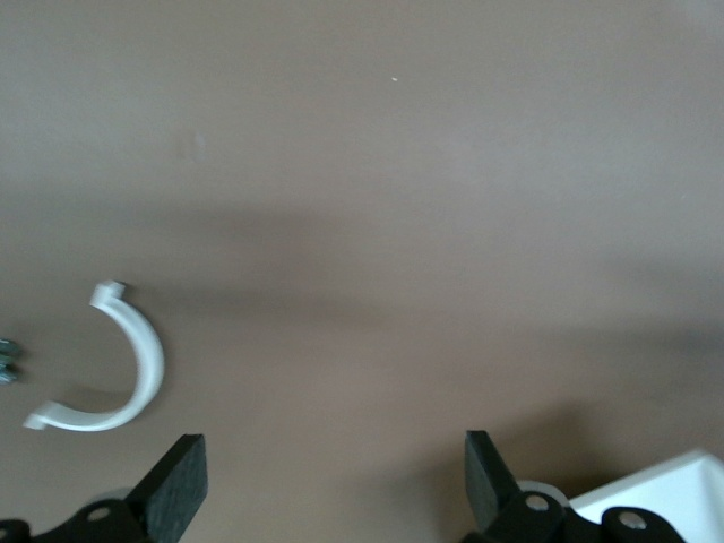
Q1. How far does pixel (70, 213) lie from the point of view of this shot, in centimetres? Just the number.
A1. 45.3

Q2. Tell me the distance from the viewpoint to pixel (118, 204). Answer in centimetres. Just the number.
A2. 45.1

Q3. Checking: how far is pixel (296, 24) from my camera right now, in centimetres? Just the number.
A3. 41.4

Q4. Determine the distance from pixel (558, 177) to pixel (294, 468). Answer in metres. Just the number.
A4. 0.439

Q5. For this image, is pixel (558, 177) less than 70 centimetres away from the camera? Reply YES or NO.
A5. YES

